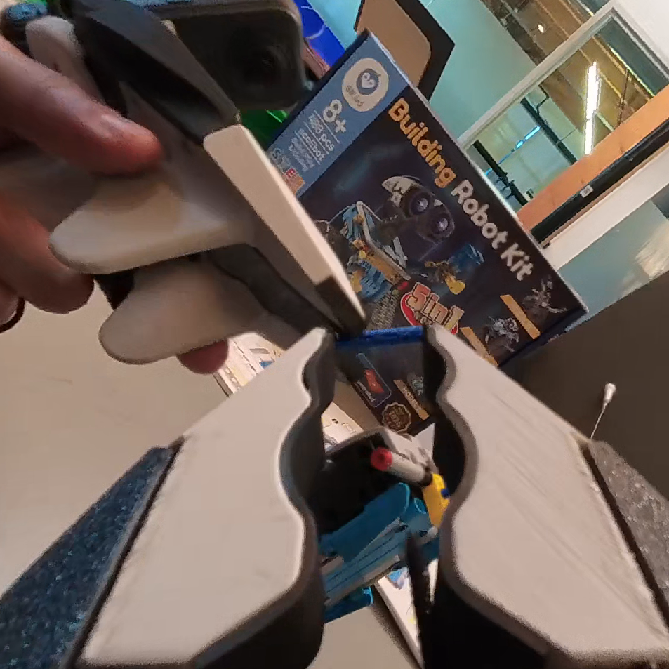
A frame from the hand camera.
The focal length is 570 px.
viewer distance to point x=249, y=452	9.3cm
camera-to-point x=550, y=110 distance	419.2cm
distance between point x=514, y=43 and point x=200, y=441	476.2cm
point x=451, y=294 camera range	52.5cm
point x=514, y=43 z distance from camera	417.7cm
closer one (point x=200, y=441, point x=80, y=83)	point x=200, y=441
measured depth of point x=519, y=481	8.2cm
